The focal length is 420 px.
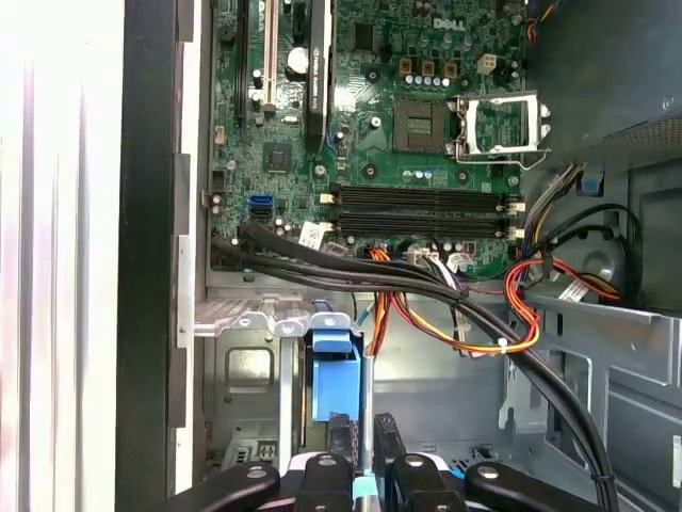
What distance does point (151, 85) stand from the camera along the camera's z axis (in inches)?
6.21

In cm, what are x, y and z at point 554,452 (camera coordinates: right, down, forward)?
(15.2, 13.7, 29.7)

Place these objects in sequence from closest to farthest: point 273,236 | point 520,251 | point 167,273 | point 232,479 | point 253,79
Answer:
point 232,479 → point 167,273 → point 273,236 → point 253,79 → point 520,251

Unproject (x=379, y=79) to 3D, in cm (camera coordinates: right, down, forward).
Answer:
(3.0, -14.2, 33.0)

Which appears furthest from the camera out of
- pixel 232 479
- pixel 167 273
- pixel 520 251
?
pixel 520 251

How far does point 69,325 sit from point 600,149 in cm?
40.9

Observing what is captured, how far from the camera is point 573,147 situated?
11.58 inches

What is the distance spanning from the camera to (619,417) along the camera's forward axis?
0.971 feet

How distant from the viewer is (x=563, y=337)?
290 millimetres

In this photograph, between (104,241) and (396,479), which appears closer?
(396,479)

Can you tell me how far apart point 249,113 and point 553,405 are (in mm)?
284

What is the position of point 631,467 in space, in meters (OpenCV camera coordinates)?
(0.198, 0.141, 0.283)

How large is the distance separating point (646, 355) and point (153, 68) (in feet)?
0.889

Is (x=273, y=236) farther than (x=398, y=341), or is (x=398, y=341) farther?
(x=398, y=341)

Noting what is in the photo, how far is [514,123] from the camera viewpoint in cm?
34.1

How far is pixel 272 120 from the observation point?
0.319 meters

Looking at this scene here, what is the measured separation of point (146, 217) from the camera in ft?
0.519

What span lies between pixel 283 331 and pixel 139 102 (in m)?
0.106

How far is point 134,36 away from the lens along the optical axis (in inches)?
6.18

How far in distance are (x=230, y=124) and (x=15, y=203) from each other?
0.561 feet

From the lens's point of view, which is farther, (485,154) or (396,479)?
(485,154)

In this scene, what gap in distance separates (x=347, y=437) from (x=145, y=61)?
0.154m

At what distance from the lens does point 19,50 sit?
0.311 metres
